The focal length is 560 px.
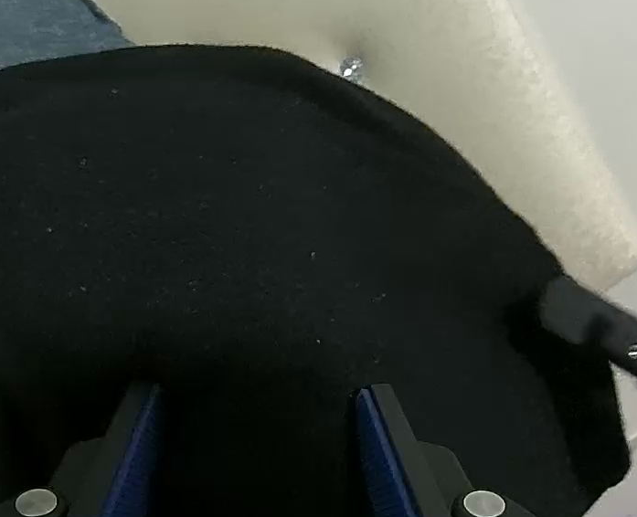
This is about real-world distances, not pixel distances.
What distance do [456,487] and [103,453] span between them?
6.7cm

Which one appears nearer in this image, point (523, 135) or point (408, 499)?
point (408, 499)

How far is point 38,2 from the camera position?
490 mm

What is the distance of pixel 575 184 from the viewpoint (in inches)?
14.83

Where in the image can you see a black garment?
(240,245)

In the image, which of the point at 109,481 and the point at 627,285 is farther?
the point at 627,285

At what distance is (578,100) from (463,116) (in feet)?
0.293

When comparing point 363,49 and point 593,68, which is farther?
point 363,49

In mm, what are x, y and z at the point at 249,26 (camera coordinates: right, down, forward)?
(-58, -203, 459)

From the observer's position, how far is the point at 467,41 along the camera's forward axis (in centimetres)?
37.6

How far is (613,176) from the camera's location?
1.218 feet

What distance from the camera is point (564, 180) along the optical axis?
37.9 cm

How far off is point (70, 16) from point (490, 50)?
0.419m

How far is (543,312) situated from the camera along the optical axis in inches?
7.41

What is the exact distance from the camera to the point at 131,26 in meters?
0.524

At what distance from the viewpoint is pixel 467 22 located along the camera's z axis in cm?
37.1

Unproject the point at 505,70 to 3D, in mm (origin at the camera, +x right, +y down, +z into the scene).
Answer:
(137, -132, 371)

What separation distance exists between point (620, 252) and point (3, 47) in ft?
1.824
